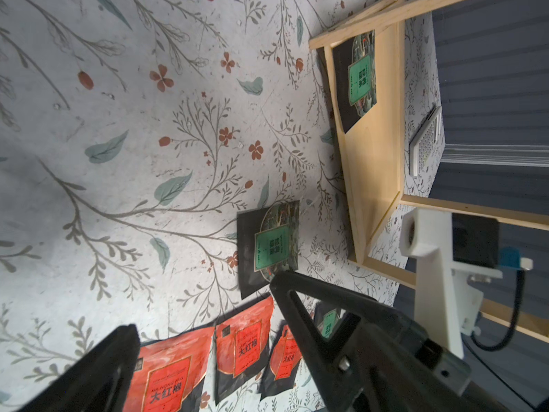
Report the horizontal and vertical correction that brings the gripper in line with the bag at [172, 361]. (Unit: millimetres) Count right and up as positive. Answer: [-57, -100]
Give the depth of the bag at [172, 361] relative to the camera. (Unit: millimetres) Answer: 185
